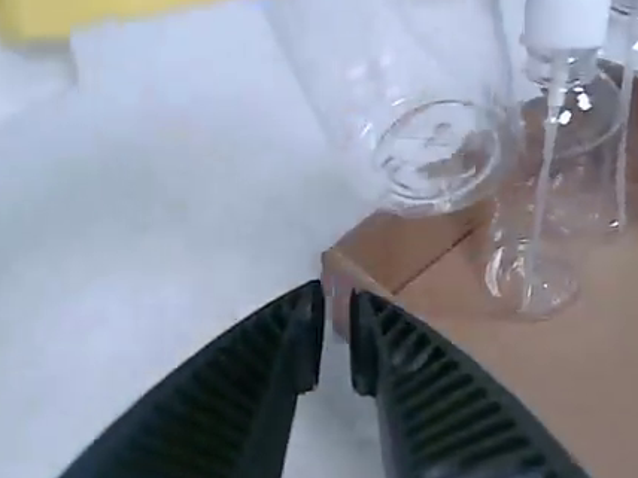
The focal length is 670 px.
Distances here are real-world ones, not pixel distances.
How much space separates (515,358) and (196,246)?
16.1 centimetres

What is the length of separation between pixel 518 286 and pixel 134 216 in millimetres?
197

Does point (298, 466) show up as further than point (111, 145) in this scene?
No

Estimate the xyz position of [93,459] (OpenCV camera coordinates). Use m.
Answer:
(-0.029, 0.028, 0.090)

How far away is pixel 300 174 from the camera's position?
14.41 inches

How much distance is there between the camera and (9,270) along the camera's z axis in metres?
0.339

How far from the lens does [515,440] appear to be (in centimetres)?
9.2

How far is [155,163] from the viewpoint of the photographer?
389 mm

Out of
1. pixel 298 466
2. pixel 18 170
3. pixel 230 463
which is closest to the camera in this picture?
pixel 230 463

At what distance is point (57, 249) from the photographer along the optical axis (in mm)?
346

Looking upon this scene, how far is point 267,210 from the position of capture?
1.140ft

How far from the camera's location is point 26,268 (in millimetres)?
339

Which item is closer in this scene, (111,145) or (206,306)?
(206,306)

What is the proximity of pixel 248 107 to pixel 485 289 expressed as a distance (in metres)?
0.204

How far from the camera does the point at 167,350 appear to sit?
291 millimetres

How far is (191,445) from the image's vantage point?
9.4 cm

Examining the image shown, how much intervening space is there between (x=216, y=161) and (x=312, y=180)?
5.9 cm

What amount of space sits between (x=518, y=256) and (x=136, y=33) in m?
0.349

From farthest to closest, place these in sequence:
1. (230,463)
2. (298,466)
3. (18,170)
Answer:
(18,170) → (298,466) → (230,463)

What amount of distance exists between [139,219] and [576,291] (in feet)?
0.714

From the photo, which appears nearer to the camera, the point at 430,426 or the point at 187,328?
the point at 430,426

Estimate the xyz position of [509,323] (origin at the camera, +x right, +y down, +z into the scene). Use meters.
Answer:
(0.079, 0.035, 0.274)

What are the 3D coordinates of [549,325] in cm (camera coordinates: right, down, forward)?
(9.5, 3.6, 27.1)
